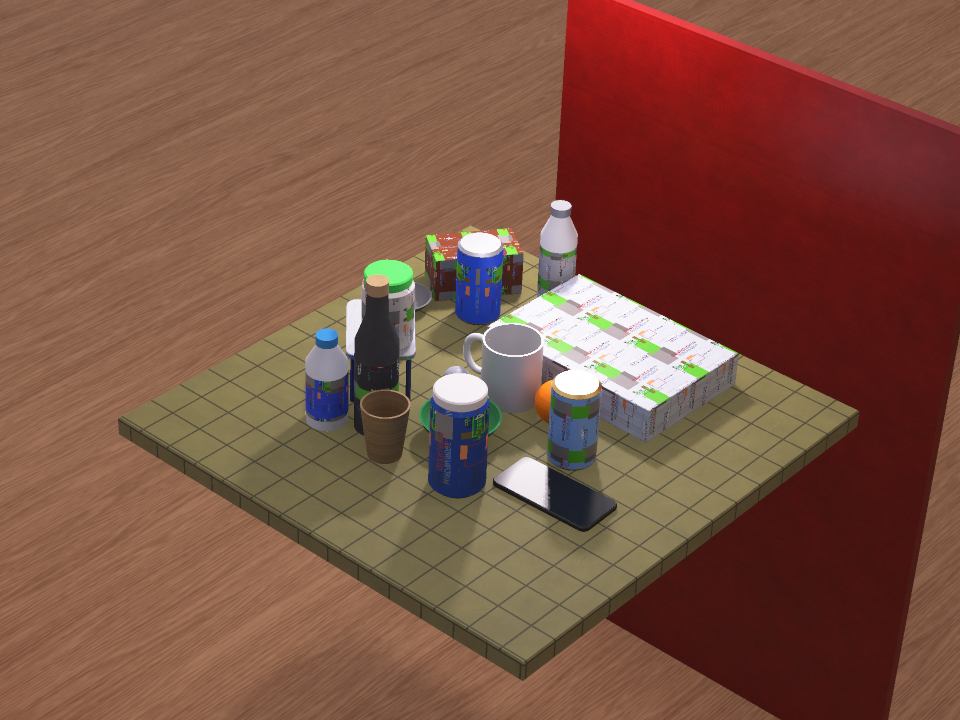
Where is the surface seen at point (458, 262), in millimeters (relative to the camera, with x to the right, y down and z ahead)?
(-31, -140, 3211)

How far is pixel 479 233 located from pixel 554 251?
112 millimetres

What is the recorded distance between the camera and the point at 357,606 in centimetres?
402.1

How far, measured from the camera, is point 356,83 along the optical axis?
572.8 cm

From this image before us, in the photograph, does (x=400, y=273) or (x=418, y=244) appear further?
(x=418, y=244)

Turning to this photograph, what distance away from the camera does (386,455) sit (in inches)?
116.25

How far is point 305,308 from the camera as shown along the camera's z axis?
4836 millimetres

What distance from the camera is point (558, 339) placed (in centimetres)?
313.0

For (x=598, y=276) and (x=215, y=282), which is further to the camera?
(x=215, y=282)

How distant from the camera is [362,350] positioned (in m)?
2.94

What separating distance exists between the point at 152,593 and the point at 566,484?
133.5cm

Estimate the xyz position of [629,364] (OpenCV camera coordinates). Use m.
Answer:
(0.206, 0.006, 3.084)

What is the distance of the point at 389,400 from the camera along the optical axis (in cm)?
296.8

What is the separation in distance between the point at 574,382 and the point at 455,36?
10.463 feet

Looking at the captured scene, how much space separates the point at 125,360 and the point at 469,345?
1.71m

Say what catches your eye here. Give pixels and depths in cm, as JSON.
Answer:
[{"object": "bottle", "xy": [557, 248], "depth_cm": 323.9}]

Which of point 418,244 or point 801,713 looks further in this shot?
point 418,244

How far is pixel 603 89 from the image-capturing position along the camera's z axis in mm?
3495
